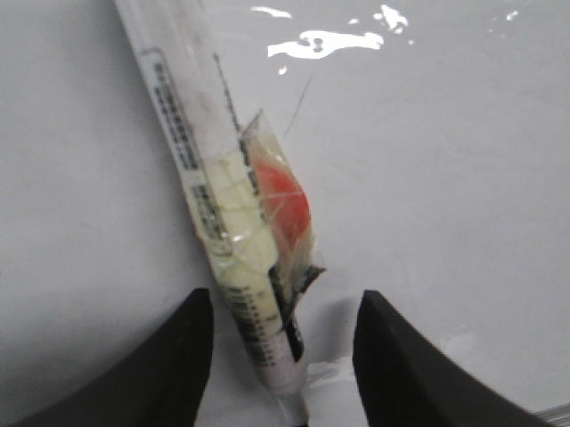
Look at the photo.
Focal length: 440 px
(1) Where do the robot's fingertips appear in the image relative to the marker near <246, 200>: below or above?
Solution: below
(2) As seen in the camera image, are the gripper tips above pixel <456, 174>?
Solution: no
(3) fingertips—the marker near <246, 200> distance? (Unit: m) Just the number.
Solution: 0.041
